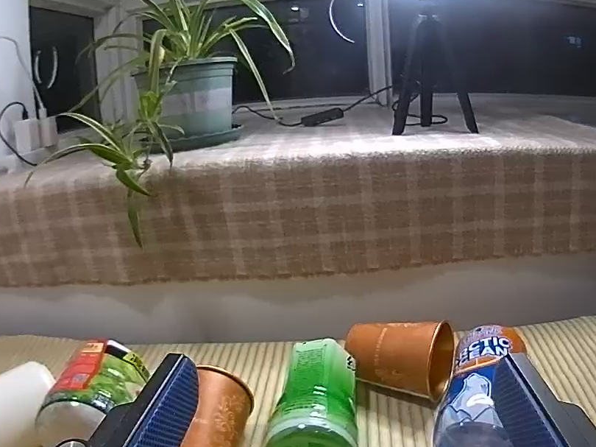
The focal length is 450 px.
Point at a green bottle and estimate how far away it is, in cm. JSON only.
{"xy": [315, 414], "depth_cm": 27.9}
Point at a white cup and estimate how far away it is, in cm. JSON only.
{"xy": [2, 407], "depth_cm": 26.7}
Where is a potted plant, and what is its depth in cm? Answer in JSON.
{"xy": [186, 101], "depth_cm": 54.1}
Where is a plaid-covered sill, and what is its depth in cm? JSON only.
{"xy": [296, 205], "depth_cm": 46.3}
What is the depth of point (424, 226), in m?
0.48
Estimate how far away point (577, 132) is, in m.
0.53
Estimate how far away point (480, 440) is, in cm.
26.8
